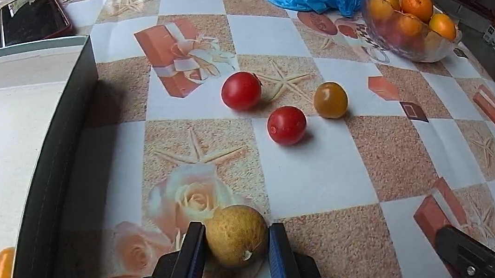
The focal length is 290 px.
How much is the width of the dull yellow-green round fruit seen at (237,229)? approximately 25 mm
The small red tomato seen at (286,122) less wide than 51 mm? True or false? true
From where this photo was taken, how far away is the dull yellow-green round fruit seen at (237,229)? approximately 109 mm
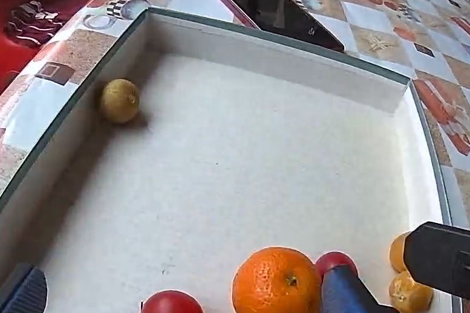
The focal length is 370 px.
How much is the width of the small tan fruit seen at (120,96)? approximately 23 mm
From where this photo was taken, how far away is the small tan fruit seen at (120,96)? approximately 211 mm
